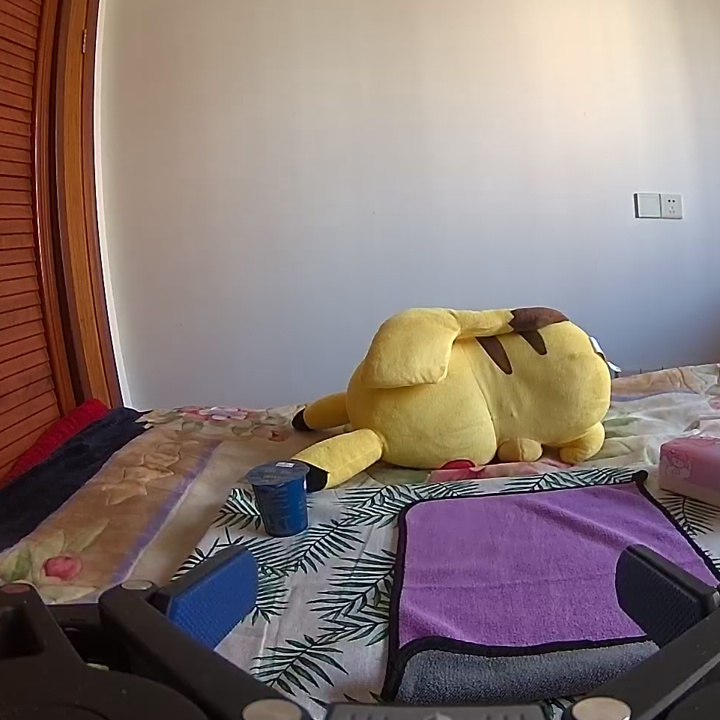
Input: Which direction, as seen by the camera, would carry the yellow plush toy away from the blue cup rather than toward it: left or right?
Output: right
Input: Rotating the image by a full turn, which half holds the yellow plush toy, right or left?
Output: right
